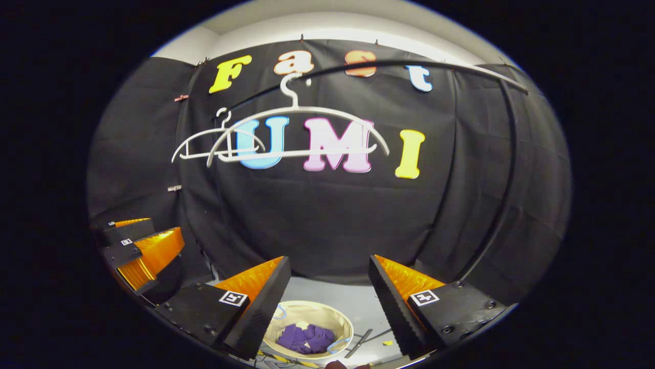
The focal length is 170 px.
* **viewer distance to pixel 203,250:** 92.5 cm.
* **straight-line distance pixel 413,254 to pixel 440,212:** 40.3 cm.
* **depth reading for pixel 191,166:** 75.1 cm.
* **pixel 394,163 depth:** 80.3 cm.
* **deeper of pixel 343,143 and pixel 440,212:** Pixel 440,212.
* **straight-line distance pixel 412,255 to pixel 191,166:** 166.2 cm.
* **pixel 413,254 depth:** 100.3 cm.
* **pixel 412,255 observed depth:** 100.3 cm.
